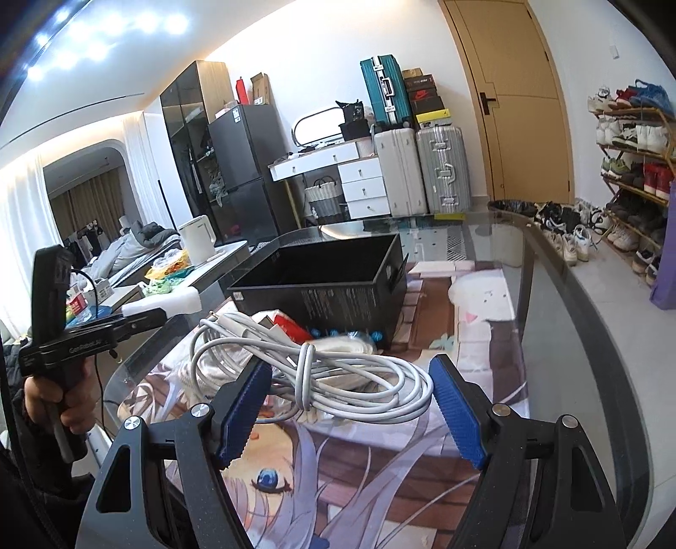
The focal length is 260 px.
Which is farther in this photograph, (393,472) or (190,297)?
(190,297)

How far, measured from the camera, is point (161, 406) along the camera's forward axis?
0.22m

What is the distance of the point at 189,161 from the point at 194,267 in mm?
2168

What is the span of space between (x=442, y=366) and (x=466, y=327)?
15.8 cm

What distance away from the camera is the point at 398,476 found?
0.438 feet

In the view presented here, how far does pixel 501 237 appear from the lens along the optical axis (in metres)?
0.41

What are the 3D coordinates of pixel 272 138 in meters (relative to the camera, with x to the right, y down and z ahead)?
(-0.776, -1.530, 2.159)

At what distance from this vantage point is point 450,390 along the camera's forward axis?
0.292 ft

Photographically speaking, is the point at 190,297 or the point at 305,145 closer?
the point at 190,297

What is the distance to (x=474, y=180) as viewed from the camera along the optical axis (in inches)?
79.51

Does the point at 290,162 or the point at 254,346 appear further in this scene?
the point at 290,162

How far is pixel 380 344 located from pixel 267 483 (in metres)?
0.16

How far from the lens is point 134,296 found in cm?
62.0

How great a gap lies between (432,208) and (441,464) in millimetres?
1958

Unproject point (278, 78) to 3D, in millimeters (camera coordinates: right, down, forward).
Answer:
(-747, -2211, 1914)

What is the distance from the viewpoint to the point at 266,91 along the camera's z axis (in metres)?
2.00

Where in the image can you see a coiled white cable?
(338, 376)

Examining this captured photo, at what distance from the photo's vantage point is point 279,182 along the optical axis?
226.9cm
